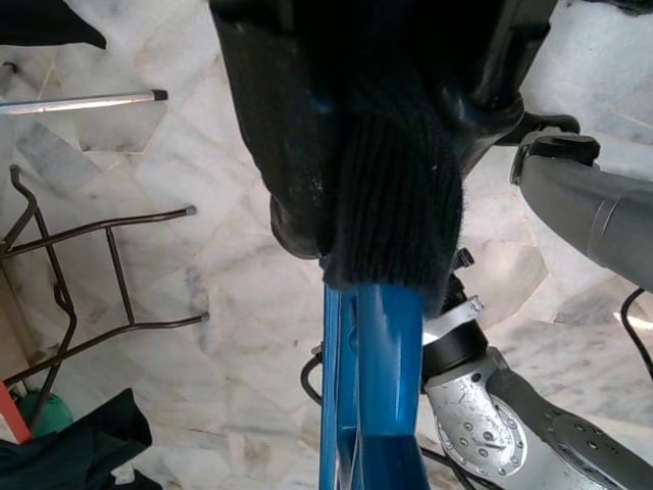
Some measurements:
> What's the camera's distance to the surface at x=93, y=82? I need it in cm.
92.0
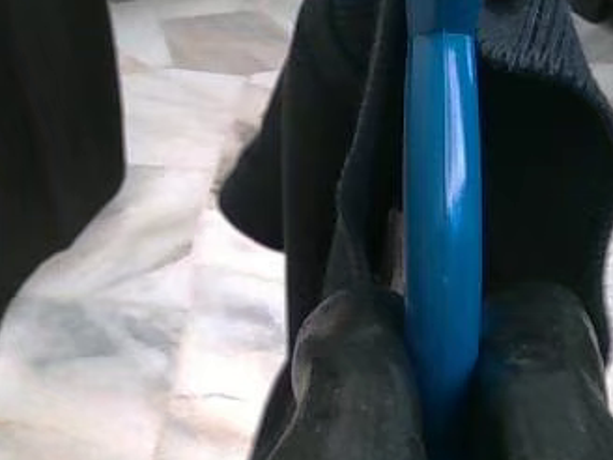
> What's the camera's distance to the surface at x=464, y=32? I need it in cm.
9.2
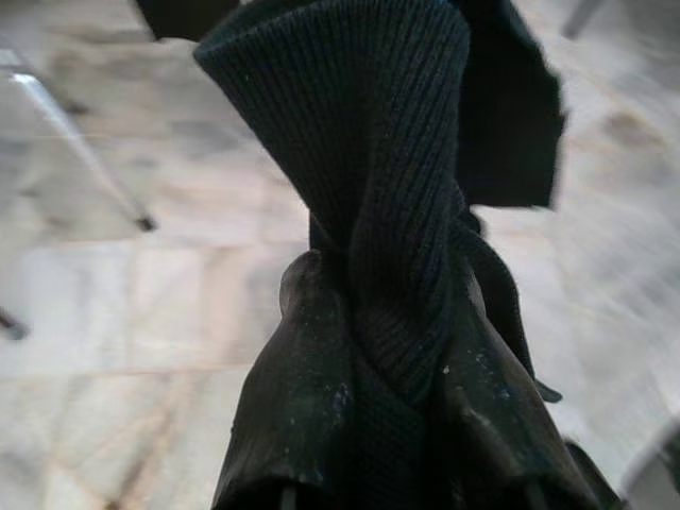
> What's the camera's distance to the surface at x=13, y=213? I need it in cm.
95.8
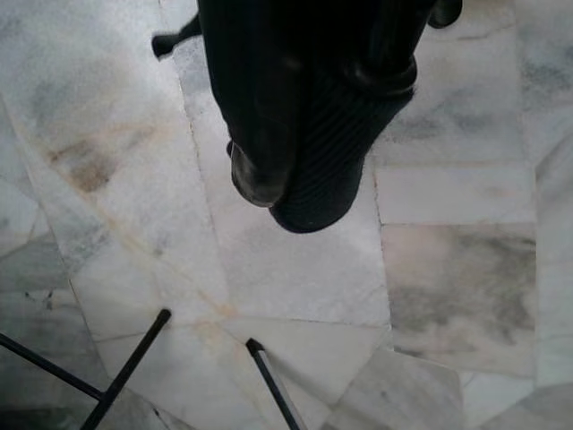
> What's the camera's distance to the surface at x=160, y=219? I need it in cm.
65.5
